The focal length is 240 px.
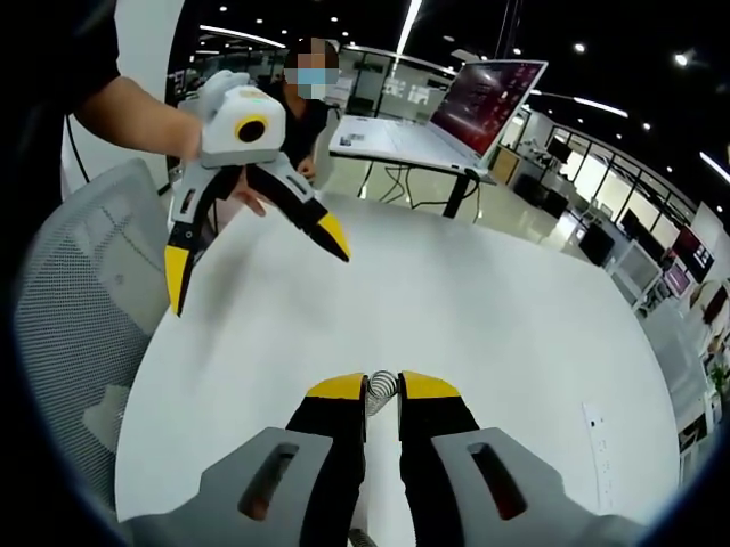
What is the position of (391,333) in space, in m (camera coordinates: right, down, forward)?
(0.018, 0.074, 0.266)

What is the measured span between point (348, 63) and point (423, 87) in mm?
1751

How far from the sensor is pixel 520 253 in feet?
1.641

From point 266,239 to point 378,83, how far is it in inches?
216.12

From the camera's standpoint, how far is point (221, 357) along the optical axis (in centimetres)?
19.1

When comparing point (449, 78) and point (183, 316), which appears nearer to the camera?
point (183, 316)

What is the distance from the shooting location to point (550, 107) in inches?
143.30

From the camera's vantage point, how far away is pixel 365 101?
4.415 meters

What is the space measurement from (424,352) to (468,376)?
5.9cm

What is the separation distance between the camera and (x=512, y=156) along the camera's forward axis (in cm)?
394.2

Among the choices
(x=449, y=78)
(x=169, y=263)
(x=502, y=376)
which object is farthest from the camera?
(x=449, y=78)

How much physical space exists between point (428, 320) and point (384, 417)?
136 millimetres

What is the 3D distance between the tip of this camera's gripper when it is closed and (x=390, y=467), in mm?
113

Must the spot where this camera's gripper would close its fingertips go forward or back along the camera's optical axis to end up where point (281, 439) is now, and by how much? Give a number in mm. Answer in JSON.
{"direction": "back", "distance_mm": 74}

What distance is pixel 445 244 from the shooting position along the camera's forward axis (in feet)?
1.441

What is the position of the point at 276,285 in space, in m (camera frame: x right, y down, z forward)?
(-0.121, 0.022, 0.277)

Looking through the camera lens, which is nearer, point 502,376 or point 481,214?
point 502,376

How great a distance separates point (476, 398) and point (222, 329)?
282 mm

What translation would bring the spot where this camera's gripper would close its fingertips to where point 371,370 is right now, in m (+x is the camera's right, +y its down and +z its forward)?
(-0.009, 0.041, 0.100)

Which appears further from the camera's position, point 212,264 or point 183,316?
point 212,264

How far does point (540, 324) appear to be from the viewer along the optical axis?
33.1 centimetres

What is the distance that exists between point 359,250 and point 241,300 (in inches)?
7.46

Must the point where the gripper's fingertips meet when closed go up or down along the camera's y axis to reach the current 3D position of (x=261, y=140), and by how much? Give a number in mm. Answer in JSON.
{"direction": "up", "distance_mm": 168}

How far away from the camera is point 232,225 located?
34.3 cm

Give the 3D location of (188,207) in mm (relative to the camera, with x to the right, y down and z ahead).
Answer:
(-146, -47, 142)

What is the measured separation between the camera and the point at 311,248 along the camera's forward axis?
34.3cm

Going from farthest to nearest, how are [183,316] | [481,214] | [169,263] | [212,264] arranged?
[481,214], [212,264], [183,316], [169,263]
